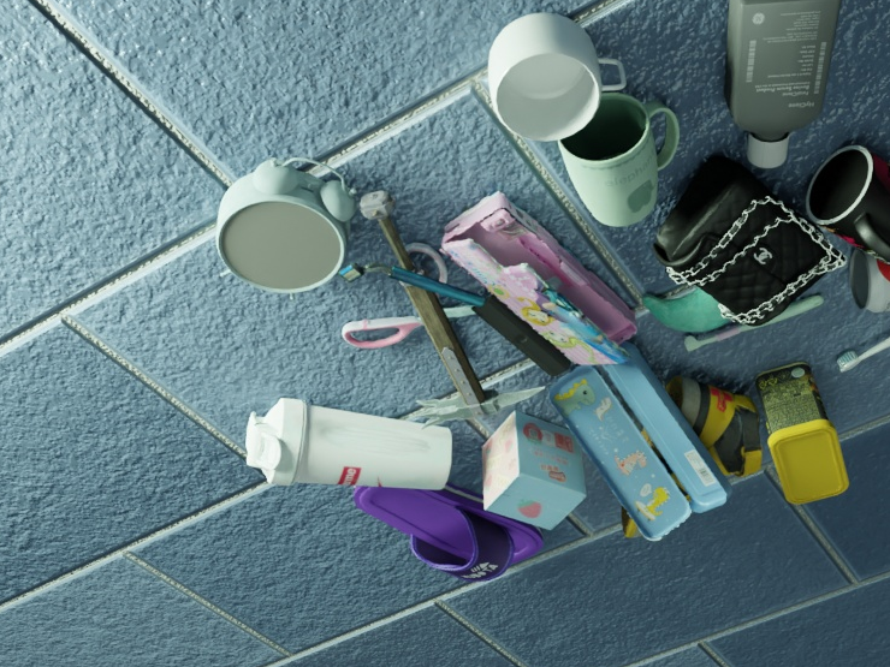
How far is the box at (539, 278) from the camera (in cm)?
110.1
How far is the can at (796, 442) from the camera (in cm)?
125.3
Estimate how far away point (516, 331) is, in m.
1.161
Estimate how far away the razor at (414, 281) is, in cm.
105.2
